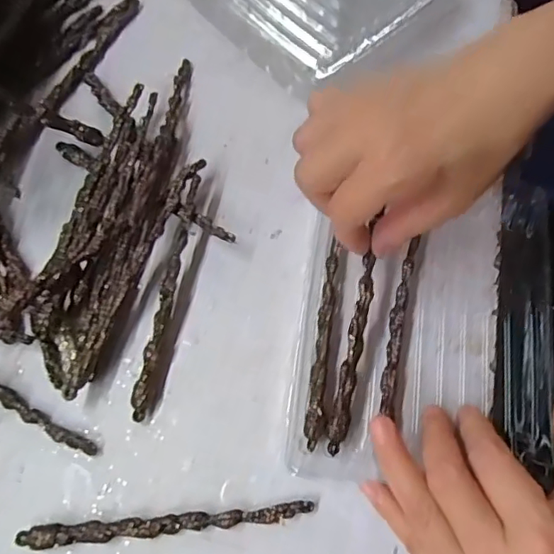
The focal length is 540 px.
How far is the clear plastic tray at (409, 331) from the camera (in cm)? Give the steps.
Edge pixels: (542, 191), (544, 489)
Physical span ≈ 17.5 cm
Apparent span = √((544 − 542)² + (489 − 191)²) = 298 px
Distance = focal length × physical span / apparent span = 540 × 17.5 / 298 = 31.7 cm
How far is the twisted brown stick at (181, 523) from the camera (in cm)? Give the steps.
Edge pixels: (15, 539), (314, 508)
Physical span ≈ 15.9 cm
Apparent span = √((314 − 15)² + (539 − 508)²) = 301 px
Distance = focal length × physical span / apparent span = 540 × 15.9 / 301 = 28.5 cm
